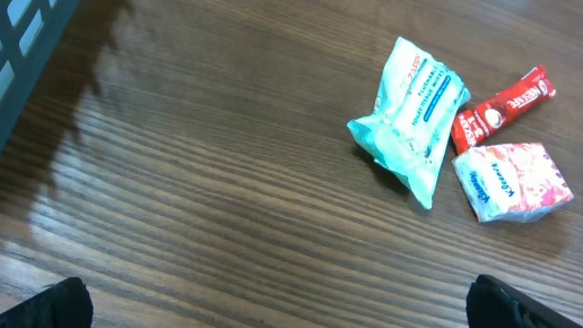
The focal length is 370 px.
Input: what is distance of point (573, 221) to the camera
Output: 31.5 centimetres
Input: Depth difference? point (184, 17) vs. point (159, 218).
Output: 6.7 centimetres
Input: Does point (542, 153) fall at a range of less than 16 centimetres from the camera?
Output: no
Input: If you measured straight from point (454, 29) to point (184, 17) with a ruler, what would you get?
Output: 26.9 centimetres
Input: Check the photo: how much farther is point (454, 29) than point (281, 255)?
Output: 14.6 centimetres
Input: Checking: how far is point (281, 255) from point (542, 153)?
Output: 22.5 centimetres
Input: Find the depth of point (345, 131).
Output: 28.6 centimetres
